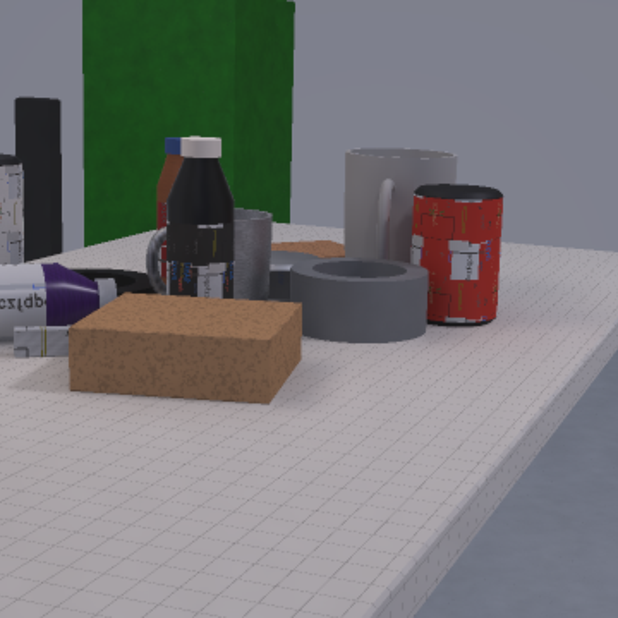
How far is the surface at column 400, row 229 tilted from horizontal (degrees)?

88

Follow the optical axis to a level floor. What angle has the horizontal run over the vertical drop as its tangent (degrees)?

78

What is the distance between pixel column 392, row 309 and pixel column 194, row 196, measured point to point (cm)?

17

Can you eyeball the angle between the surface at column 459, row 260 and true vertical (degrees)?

0

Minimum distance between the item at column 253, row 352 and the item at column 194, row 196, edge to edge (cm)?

3

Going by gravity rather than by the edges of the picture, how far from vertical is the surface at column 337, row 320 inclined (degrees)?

0

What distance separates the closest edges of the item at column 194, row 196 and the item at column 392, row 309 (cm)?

5

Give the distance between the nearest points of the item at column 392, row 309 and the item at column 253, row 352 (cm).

7

